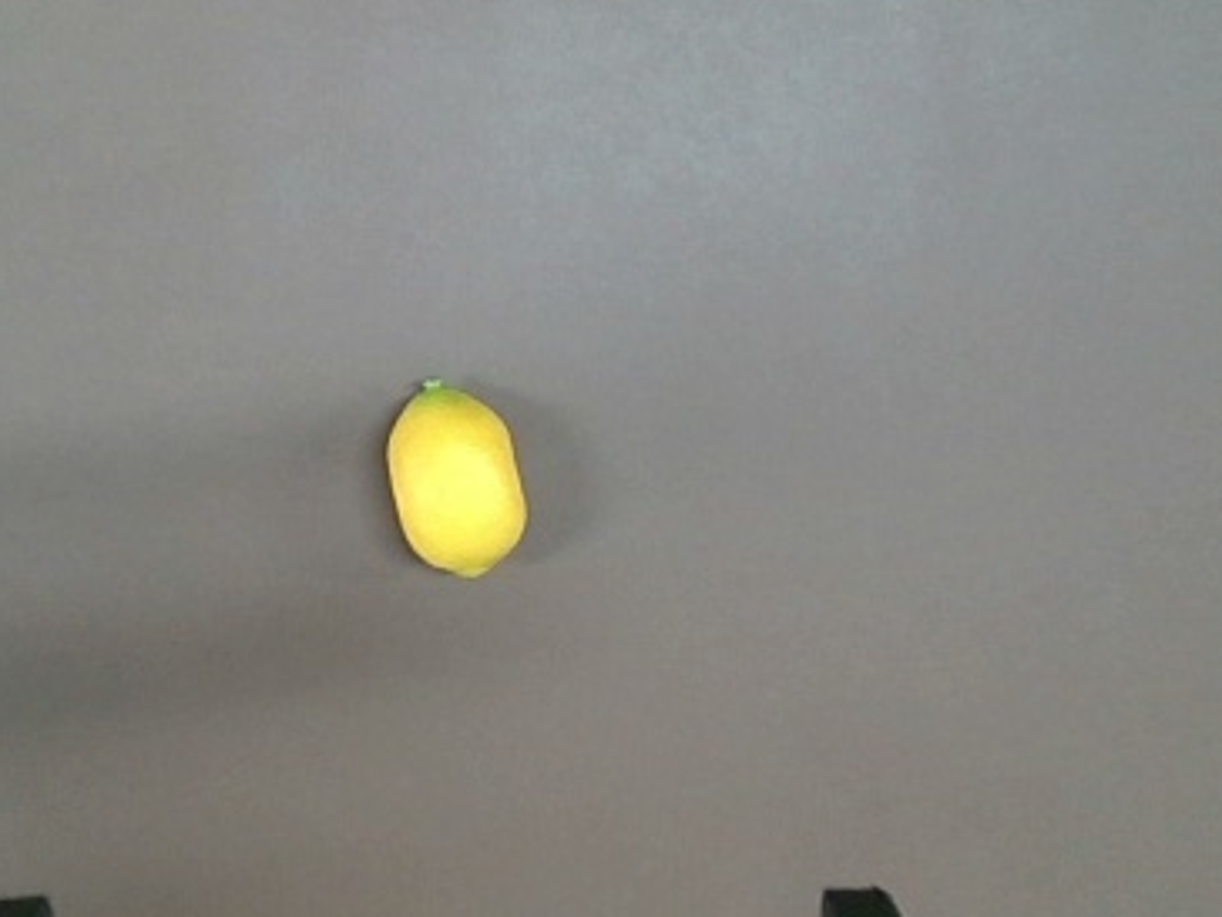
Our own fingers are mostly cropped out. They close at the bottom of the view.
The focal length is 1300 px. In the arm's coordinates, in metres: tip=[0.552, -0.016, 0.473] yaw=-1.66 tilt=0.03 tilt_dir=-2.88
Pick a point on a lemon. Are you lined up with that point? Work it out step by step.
Lemon: pixel (448, 448)
Spot straight below the gripper: (487, 435)
Error right in the image ≈ -0.019 m
Error up in the image ≈ -0.005 m
Image right, in the arm's axes = (cos(yaw), sin(yaw)) = (cos(-1.66), sin(-1.66)) = (-0.089, -0.996)
Image up, in the arm's axes = (-sin(yaw), cos(yaw)) = (0.996, -0.089)
Move = error right * image right + error up * image up = -0.019 * (-0.089, -0.996) + (-0.005) * (0.996, -0.089) = (-0.003, 0.019) m
Goal = tip + move = (0.552, -0.016) + (-0.003, 0.019) = (0.549, 0.003) m
Distance to move = sqrt((-0.003)^2 + 0.019^2) = 0.019 m
Lined up (within 0.02 m)? 0.019 < 0.02, so yes
